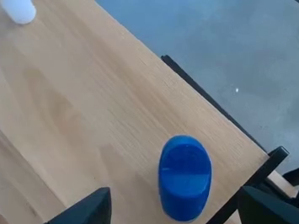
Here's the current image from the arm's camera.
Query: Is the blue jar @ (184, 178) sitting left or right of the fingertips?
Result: right
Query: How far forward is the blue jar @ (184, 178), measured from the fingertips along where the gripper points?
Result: approx. 0.087 m
